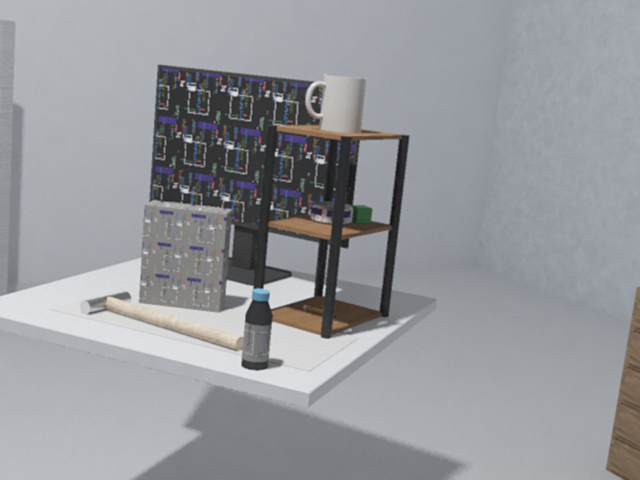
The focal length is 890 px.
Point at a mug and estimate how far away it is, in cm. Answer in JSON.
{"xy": [339, 103], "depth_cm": 169.7}
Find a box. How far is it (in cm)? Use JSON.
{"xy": [185, 256], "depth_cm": 177.2}
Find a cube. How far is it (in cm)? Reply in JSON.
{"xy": [361, 214], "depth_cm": 181.8}
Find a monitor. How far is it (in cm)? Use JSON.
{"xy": [230, 152], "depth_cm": 211.3}
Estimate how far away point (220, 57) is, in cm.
475.1
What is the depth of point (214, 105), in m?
2.121
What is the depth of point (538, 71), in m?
5.455
